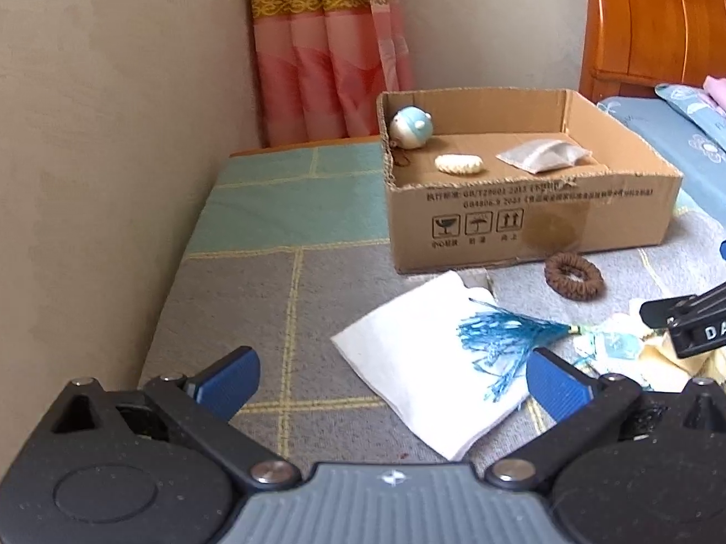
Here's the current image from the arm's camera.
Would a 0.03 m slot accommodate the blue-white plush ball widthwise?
no
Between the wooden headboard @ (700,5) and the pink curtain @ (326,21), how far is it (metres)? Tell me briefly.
Estimated: 1.266 m.
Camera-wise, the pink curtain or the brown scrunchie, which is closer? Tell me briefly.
The brown scrunchie, by the look of it.
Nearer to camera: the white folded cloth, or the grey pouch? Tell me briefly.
Should be the white folded cloth.
